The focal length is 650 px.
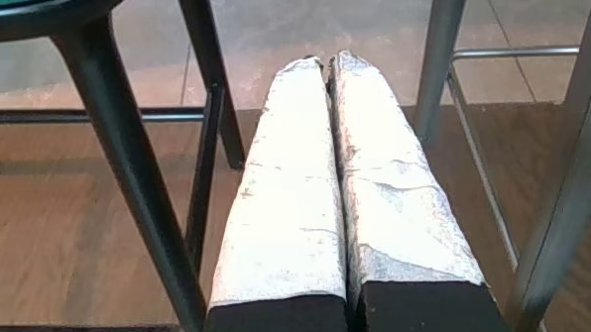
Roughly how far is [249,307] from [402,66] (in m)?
1.129

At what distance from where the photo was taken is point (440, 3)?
2.809ft

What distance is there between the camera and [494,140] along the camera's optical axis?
1.056 meters

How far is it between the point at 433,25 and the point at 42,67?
2.373 feet

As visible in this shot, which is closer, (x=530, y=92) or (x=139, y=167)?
(x=139, y=167)

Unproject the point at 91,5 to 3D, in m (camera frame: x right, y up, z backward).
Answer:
(-0.128, 0.101, -0.390)

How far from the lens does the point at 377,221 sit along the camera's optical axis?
0.092 meters

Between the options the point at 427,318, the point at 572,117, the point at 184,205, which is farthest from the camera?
the point at 184,205

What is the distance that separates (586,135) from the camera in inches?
19.17

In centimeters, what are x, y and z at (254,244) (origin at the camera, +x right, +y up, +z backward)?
(-0.6, -1.0, -8.8)

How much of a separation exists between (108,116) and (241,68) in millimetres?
730

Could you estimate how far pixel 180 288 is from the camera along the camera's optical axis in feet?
2.014

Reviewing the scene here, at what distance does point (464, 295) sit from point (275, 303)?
23 mm

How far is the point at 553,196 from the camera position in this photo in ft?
1.770

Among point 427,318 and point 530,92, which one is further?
point 530,92

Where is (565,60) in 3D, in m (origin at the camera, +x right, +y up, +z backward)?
(0.491, 0.193, -1.178)

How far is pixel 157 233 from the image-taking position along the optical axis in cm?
55.9

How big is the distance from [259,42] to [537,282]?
767mm

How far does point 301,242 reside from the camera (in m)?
0.088

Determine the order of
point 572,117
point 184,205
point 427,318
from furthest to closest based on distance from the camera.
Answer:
point 184,205 > point 572,117 > point 427,318

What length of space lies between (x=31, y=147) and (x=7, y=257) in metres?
0.213

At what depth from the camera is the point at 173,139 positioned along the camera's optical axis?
41.67 inches

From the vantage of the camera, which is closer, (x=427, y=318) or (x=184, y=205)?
(x=427, y=318)
